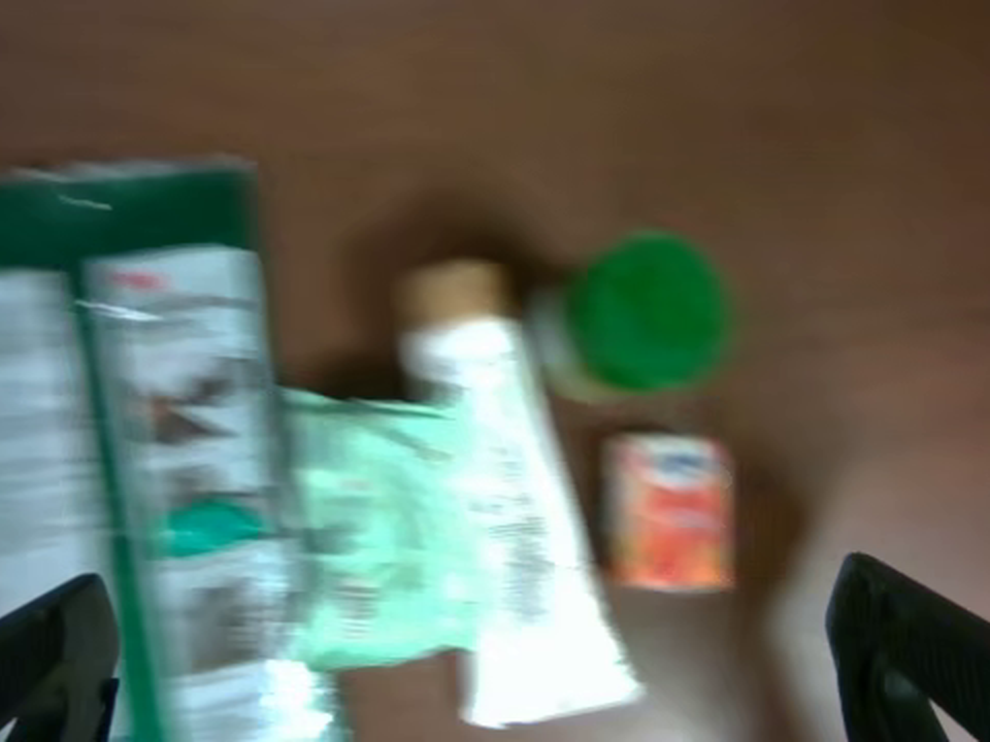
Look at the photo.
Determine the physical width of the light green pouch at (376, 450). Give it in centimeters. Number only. 6.9
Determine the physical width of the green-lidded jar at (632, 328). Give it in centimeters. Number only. 6.0
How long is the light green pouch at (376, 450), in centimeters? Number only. 11.5
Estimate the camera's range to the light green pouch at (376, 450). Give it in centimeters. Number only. 28.6
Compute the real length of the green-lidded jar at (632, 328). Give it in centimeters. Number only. 8.4
